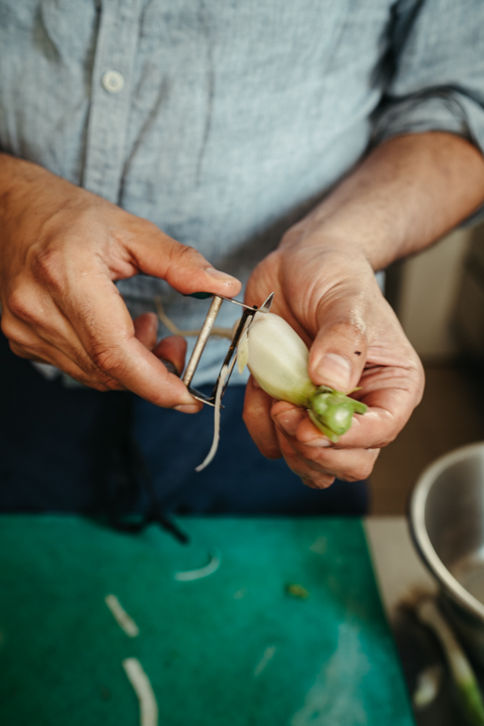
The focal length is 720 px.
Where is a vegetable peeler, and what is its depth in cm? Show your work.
Pixel: (233, 344)
Edge pixels: (192, 395), (238, 302)
Span in the image = √((238 - 192)² + (395 - 302)²) = 104 px
Physical span ≈ 5.9 cm
Distance = focal length · physical span / span in the image = 720 · 5.9 / 104 = 40.8 cm
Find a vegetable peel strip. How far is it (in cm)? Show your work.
Pixel: (216, 420)
Edge pixels: (200, 471), (225, 366)
Span in the image = √((225 - 200)² + (471 - 366)²) = 108 px
Physical span ≈ 6.2 cm
Distance = focal length · physical span / span in the image = 720 · 6.2 / 108 = 41.3 cm
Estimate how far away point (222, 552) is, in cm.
63.1
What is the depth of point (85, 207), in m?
0.43
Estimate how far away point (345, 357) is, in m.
0.37
